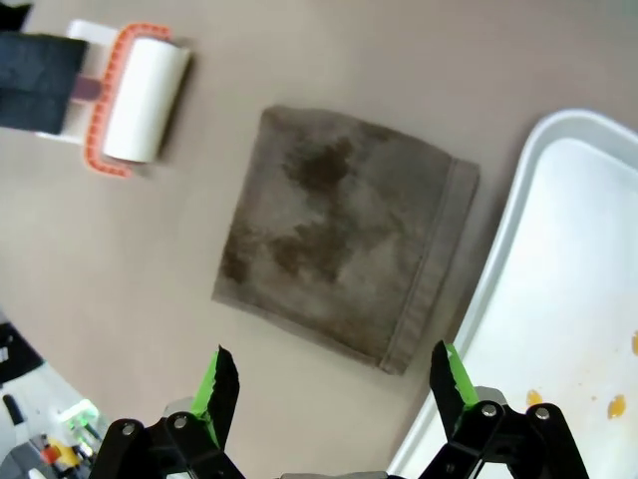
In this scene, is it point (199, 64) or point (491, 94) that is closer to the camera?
point (491, 94)

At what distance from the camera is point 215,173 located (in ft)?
0.967

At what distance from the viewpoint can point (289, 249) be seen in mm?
269

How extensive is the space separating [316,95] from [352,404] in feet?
0.803

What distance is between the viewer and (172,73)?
0.908 feet

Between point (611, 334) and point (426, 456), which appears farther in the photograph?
point (426, 456)

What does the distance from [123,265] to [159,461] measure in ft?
0.971

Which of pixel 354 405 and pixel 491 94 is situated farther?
pixel 354 405

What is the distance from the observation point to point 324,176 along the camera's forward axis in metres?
0.257

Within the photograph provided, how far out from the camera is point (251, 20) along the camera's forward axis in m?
0.275

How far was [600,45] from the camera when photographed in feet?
0.628

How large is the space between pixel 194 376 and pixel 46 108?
0.906 ft

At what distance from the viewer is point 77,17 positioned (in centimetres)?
34.9

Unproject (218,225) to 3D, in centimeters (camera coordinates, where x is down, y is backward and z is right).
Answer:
(-1.8, -29.7, -8.4)

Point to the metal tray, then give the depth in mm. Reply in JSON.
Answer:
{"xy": [558, 298], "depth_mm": 220}

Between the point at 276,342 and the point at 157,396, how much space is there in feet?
0.549

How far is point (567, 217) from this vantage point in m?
0.214

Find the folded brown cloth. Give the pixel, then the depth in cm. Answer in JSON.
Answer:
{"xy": [339, 235], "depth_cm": 25.6}

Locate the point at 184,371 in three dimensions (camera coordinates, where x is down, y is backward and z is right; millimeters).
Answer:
(121, -324, -130)
